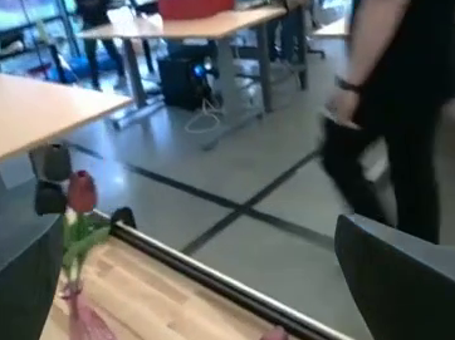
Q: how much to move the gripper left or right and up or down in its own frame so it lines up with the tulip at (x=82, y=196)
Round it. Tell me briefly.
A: It's 10 cm to the left and 12 cm down.
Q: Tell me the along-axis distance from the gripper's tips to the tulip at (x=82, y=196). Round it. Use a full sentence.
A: The remaining forward travel before the fingers are even with the tulip at (x=82, y=196) is 29 cm.
